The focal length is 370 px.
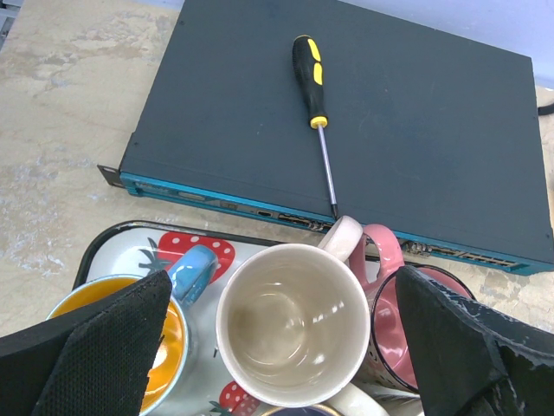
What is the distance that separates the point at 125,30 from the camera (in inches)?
17.62

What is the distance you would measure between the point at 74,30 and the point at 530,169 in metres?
0.542

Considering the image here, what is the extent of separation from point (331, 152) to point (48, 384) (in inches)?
12.81

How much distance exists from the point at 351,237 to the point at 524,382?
0.626 ft

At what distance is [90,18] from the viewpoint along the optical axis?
1.469 feet

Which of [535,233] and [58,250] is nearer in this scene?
[58,250]

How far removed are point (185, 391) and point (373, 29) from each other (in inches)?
17.11

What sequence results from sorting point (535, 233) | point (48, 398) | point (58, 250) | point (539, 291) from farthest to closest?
point (539, 291)
point (535, 233)
point (58, 250)
point (48, 398)

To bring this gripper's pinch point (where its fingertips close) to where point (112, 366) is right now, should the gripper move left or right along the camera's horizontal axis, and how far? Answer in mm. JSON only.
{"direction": "left", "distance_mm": 48}

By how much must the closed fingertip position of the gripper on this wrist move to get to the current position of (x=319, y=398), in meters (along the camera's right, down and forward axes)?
(0.020, 0.078, 0.053)

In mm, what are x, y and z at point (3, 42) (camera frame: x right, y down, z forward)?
(-300, -181, 431)

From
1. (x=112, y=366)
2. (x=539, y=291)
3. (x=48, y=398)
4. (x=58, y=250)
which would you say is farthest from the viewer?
(x=539, y=291)

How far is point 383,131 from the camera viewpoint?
39.1 centimetres

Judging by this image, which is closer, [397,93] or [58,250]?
[58,250]

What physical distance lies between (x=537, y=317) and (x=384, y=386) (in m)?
0.258

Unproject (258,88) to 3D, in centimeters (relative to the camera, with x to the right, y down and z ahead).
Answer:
(-1.9, -12.3, 38.8)

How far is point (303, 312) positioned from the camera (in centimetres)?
32.5

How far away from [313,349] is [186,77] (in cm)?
28.5

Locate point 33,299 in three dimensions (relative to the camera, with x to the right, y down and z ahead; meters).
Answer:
(-0.208, 0.078, 0.332)

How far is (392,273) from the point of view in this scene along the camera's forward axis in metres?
0.253

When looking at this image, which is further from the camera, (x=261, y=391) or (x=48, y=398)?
(x=261, y=391)

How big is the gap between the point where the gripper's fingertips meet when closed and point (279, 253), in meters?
0.084

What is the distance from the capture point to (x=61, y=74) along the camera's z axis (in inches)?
16.37

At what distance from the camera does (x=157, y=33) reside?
45.2 cm

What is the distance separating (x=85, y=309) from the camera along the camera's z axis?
0.104 m

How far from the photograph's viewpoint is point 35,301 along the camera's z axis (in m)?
0.332

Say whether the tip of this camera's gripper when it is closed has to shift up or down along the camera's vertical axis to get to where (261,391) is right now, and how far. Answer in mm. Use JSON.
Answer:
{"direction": "down", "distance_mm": 74}
